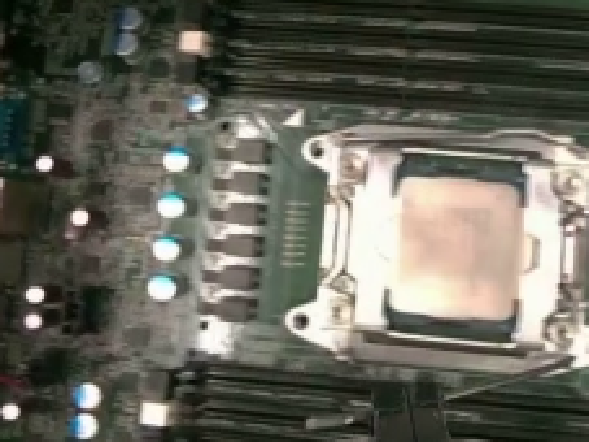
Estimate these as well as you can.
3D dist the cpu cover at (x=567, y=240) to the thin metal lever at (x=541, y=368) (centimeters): 4.1
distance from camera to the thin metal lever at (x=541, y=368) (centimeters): 19.8
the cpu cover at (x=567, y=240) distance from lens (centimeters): 19.3
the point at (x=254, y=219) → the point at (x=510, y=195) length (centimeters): 8.1
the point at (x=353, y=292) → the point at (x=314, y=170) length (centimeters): 4.1
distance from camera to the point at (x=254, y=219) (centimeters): 21.0
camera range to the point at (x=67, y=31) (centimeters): 22.9
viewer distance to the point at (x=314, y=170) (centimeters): 21.3
